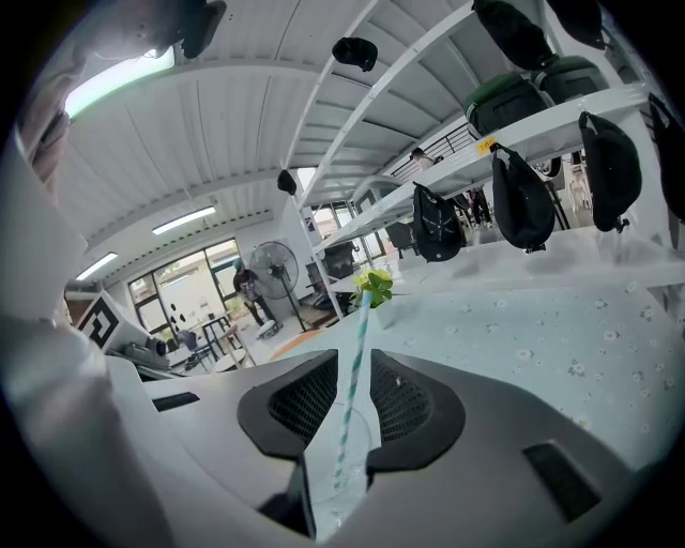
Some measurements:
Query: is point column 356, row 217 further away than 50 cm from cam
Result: yep
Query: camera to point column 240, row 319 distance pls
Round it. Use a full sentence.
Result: From where the picture was taken, point column 240, row 319 is about 342 cm away.
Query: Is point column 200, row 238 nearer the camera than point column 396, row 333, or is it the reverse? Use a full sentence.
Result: Weighing point column 200, row 238 against point column 396, row 333 for camera distance, the nearer is point column 396, row 333.
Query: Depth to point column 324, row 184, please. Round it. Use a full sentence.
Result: The distance from the camera to point column 324, row 184 is 113 cm.
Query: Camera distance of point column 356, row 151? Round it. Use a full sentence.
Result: Point column 356, row 151 appears at a camera distance of 84 cm.
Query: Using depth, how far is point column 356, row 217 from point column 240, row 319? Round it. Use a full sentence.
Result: Measured in 3D, the distance from point column 356, row 217 to point column 240, row 319 is 397 cm.
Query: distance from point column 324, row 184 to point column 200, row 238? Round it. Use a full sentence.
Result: As the crow flies, point column 324, row 184 to point column 200, row 238 is 409 cm.
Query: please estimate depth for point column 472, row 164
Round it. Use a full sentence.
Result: In camera coordinates, point column 472, row 164 has a depth of 34 cm.
